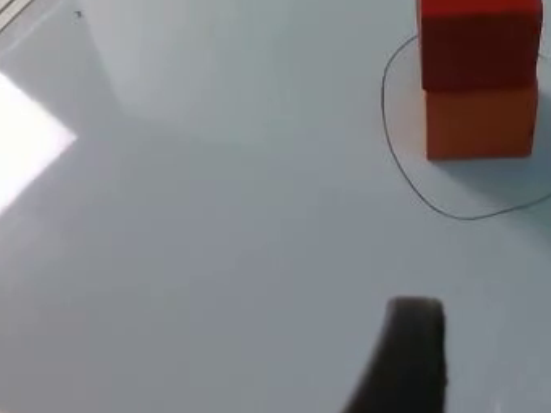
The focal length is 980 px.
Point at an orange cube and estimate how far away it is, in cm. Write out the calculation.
Position in the image: (474, 123)
Opposite edges: (427, 123), (535, 118)
Size in the image = √((535 − 427)² + (123 − 118)²) = 108 px
Physical size ≈ 4.9 cm
Distance from the camera = focal length × physical size ÷ size in the image = 980 × 4.9 ÷ 108 = 44.5 cm
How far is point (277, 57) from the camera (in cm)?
52.8
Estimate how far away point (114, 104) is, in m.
0.514
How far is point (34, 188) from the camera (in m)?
0.481
